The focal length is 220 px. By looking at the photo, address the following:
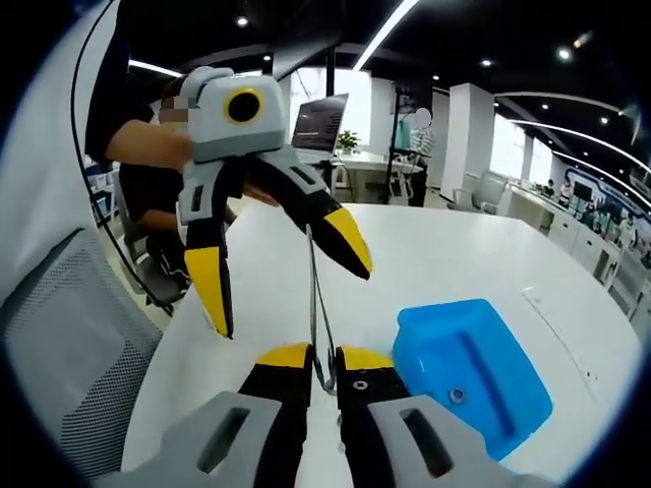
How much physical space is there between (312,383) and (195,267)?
0.480ft

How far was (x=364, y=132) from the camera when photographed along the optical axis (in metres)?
3.835

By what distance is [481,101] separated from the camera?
99.20 inches

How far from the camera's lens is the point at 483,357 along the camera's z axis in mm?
171

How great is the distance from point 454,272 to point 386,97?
453.6 cm

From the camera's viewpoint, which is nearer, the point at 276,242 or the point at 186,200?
the point at 186,200

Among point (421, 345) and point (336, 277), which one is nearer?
point (421, 345)

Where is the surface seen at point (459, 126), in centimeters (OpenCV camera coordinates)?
(255.0, -234.1, 305.6)

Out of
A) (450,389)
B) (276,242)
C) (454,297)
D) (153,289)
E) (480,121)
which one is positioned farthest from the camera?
(480,121)

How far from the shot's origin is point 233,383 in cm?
15.8

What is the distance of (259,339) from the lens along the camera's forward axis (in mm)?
210

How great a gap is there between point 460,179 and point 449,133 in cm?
104.3

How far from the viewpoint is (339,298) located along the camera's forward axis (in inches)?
10.88

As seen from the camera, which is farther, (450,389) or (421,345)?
(421,345)

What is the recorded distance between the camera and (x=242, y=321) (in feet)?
0.750

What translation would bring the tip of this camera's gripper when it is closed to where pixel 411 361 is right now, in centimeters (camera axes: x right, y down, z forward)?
(6.9, 3.6, 3.0)

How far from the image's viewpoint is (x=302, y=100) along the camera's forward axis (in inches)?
137.06

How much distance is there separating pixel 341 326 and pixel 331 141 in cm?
62.2

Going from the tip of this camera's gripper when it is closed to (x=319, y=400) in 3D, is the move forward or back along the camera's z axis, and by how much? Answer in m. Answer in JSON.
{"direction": "forward", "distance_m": 0.029}

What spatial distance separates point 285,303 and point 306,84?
4.514 metres

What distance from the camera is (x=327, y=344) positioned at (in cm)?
21.1

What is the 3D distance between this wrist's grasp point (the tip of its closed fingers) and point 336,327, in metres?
0.111

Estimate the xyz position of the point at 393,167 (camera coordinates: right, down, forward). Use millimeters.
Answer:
(664, -809, 1968)

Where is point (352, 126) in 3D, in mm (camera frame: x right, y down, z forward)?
(512, -2424, 3769)

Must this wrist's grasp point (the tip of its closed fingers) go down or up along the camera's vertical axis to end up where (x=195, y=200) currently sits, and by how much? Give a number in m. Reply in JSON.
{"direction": "up", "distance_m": 0.092}

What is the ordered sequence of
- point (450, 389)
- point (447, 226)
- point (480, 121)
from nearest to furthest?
point (450, 389) → point (447, 226) → point (480, 121)

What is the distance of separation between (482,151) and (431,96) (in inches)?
114.86
